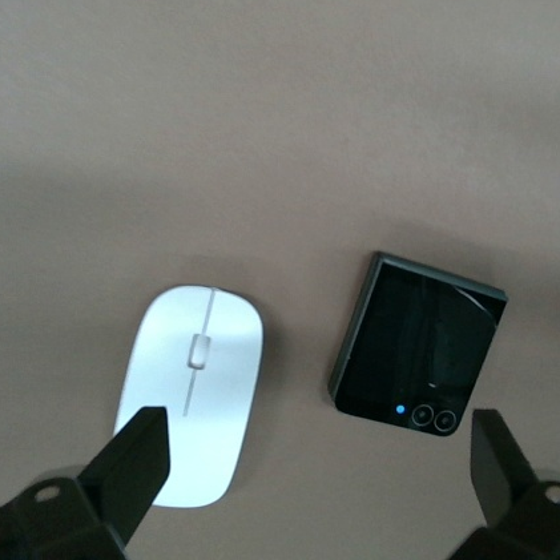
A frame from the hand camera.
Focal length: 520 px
is the mouse seen at [192, 395] left of the jaws
(A) Yes (B) No
A
is the phone seen at [418, 355] left of the jaws
(A) Yes (B) No
B
Along the approach vector, what's the offset from the TCP to the phone seen at [418, 355]?
(A) 9.4cm (B) 15.9cm
A
